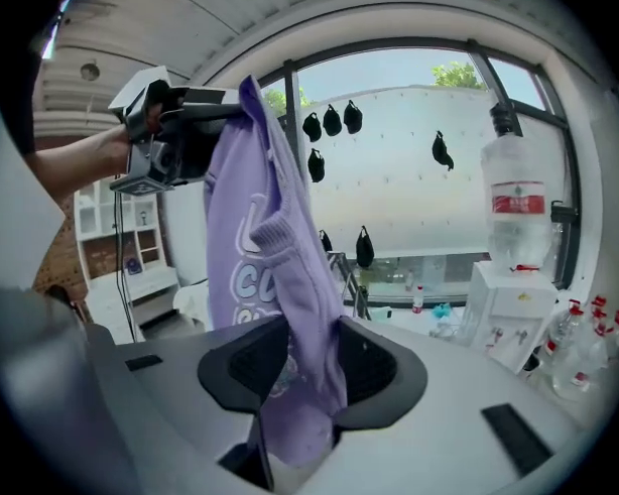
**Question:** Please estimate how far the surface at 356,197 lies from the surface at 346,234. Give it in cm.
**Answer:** 27.6 centimeters

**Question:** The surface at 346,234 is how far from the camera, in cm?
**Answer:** 109.2 centimeters

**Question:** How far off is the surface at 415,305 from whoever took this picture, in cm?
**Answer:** 85.0 centimeters

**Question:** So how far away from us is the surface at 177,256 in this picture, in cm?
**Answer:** 164.7 centimeters

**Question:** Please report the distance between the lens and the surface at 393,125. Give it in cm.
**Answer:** 78.2 centimeters

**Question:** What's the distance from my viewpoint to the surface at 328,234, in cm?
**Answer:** 114.8 centimeters

